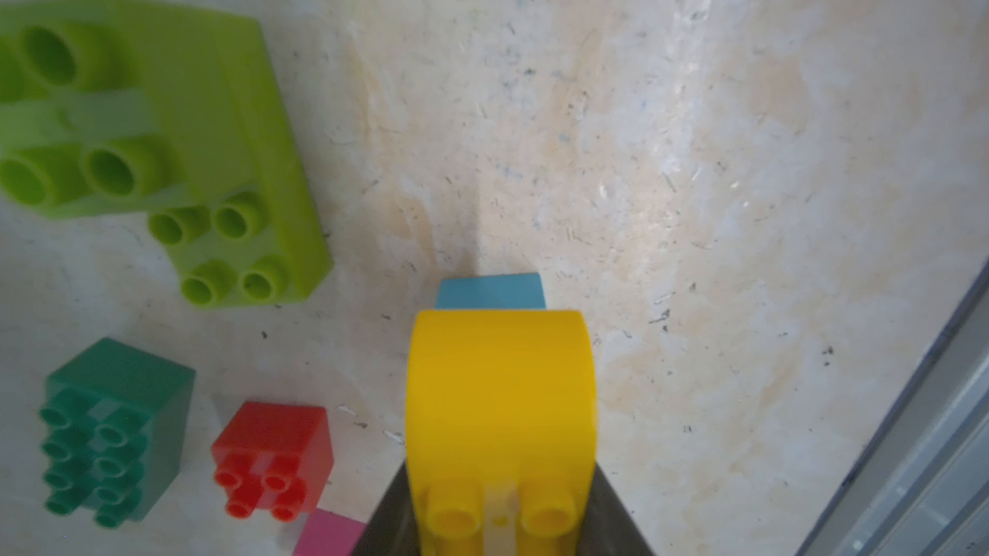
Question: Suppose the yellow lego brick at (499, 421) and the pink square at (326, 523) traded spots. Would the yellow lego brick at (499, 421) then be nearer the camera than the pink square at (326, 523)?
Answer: no

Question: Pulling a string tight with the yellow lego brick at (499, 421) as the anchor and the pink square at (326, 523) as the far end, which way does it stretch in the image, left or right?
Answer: left

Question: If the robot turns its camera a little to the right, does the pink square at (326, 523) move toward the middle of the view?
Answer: no

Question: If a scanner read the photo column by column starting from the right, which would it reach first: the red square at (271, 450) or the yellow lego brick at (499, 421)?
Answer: the yellow lego brick

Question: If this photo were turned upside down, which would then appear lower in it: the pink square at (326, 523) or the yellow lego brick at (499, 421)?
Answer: the yellow lego brick

